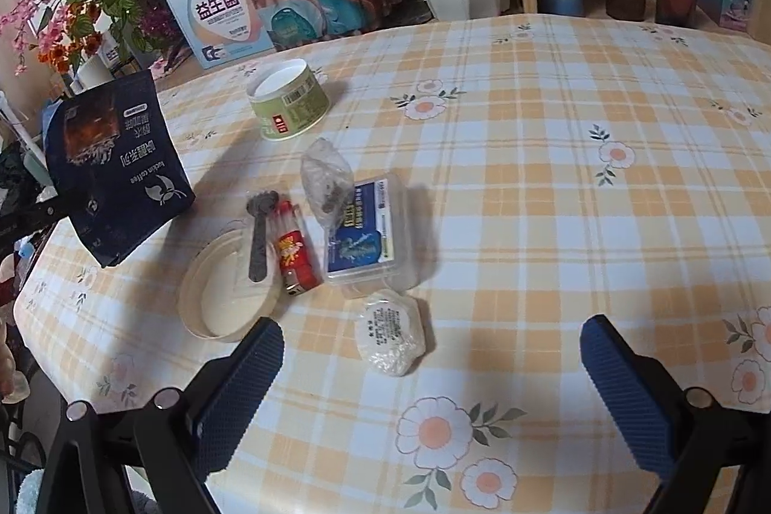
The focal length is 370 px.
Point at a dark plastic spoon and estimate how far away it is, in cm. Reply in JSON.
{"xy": [261, 233], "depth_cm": 24.8}
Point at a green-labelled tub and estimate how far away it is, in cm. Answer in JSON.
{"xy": [288, 103], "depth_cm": 33.5}
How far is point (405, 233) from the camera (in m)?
0.222
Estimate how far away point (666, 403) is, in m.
0.062
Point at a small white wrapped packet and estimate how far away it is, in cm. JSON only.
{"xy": [389, 329], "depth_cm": 19.4}
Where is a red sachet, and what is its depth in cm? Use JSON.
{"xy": [295, 254], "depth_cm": 24.4}
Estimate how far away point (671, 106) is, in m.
0.289
